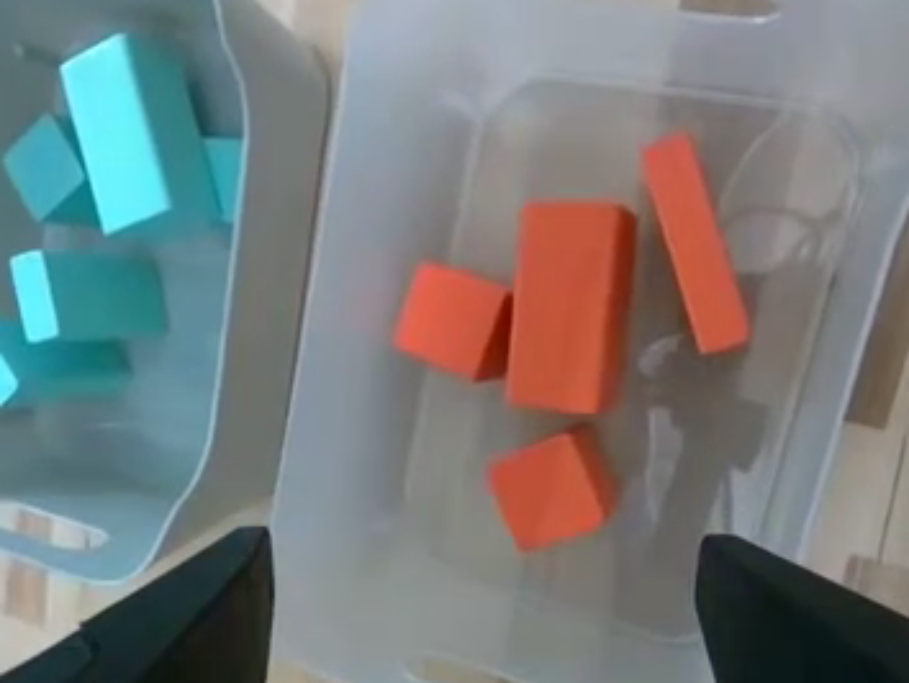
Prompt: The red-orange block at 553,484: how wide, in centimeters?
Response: It measures about 3.7 cm.

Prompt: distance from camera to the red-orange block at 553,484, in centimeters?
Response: 25.1 cm from the camera.

